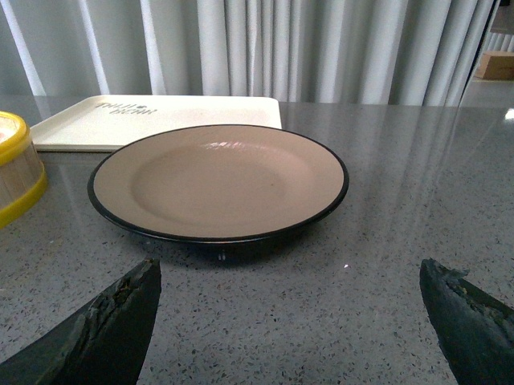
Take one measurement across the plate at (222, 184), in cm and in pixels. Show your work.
True size ~ 21.1 cm
Edge pixels: (88, 191), (347, 177)
Size in the image = sqrt((347 - 88)**2 + (191 - 177)**2) = 259 px
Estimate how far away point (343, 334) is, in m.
0.196
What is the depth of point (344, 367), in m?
0.177
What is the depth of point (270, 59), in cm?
65.0
